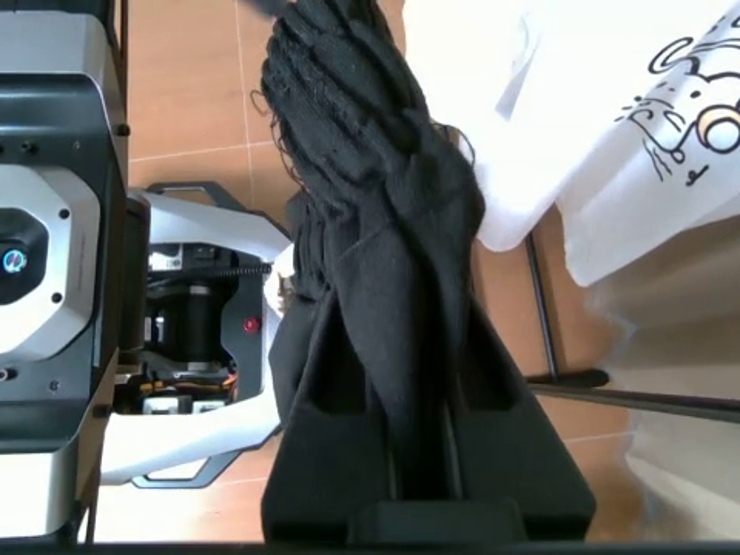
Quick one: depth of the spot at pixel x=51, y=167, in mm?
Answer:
Close to 364 mm.
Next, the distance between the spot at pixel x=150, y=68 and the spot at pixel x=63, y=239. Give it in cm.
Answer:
My estimate is 115.2 cm.
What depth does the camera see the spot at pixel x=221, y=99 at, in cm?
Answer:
The depth is 129.1 cm.
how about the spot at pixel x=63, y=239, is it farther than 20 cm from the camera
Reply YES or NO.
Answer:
YES.
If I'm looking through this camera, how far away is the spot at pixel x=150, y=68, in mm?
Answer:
Maybe 1301 mm.
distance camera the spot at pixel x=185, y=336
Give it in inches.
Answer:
39.3 in.
